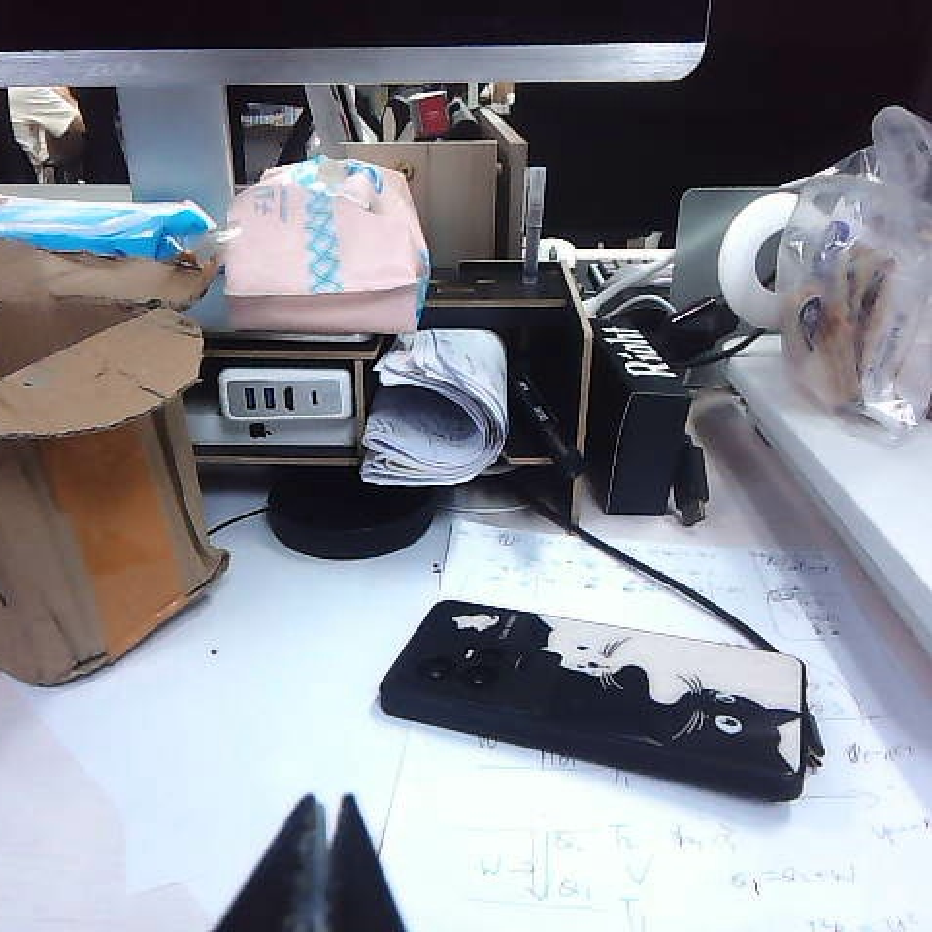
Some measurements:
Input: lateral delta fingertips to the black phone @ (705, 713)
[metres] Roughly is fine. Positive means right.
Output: +0.12
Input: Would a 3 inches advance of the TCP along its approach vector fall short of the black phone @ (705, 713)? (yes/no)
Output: Yes
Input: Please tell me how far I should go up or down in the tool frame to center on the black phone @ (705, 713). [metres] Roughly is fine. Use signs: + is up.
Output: -0.18
